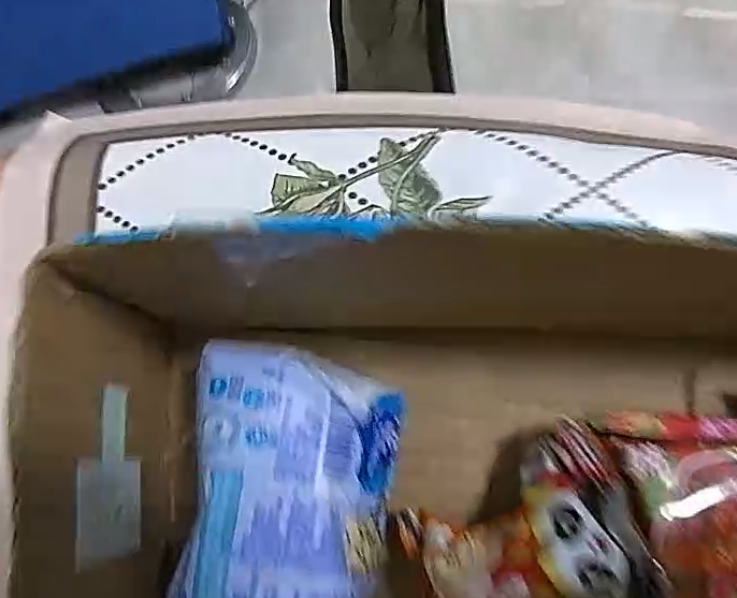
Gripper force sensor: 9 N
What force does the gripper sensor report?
9 N
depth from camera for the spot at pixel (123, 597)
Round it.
That's 18 centimetres.
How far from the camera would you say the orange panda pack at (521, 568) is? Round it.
Looks like 19 centimetres.
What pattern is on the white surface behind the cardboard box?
It has dark dotted lines forming diamonds, along with green leaves.
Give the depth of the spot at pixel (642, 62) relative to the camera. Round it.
Estimated at 56 centimetres.
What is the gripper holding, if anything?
No gripper can be seen in the photo, so nothing is seen being held.
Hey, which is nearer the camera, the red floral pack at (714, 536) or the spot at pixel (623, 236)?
The closer one is the spot at pixel (623, 236).
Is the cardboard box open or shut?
The cardboard box is open at the top.
